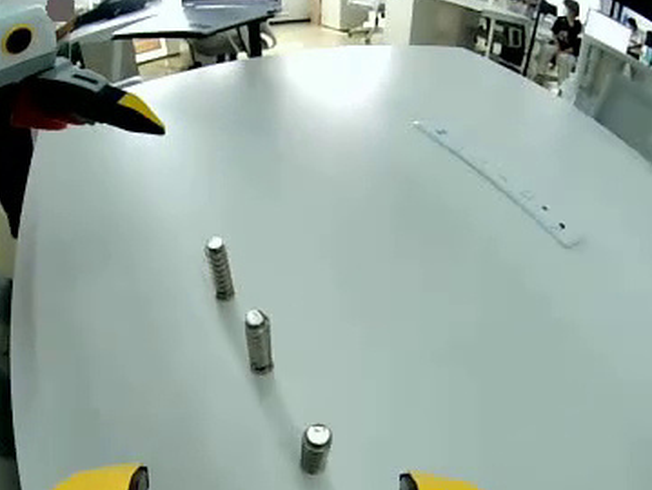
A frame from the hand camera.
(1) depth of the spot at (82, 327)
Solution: The camera is separated from the spot at (82, 327) by 10.7 inches.
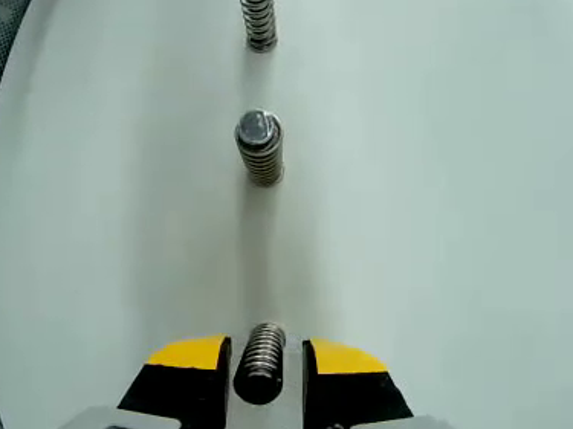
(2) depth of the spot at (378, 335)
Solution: The camera is separated from the spot at (378, 335) by 6.0 inches.
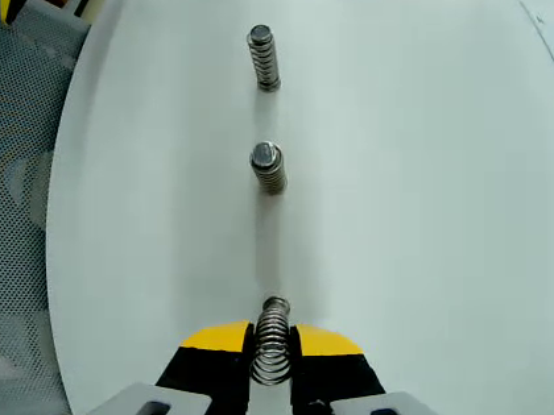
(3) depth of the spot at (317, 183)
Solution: The camera is separated from the spot at (317, 183) by 7.1 inches.
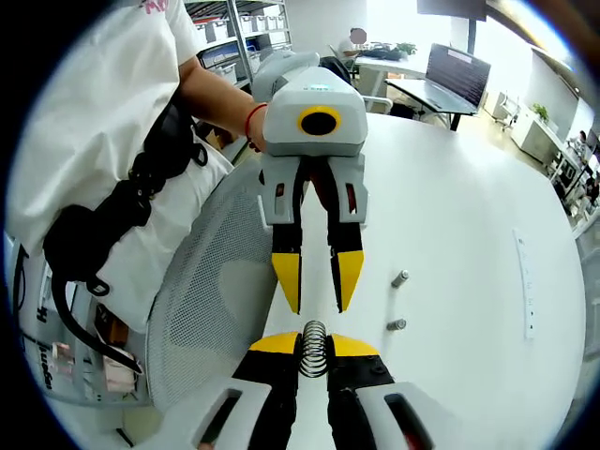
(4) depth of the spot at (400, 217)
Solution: The camera is separated from the spot at (400, 217) by 15.0 inches.
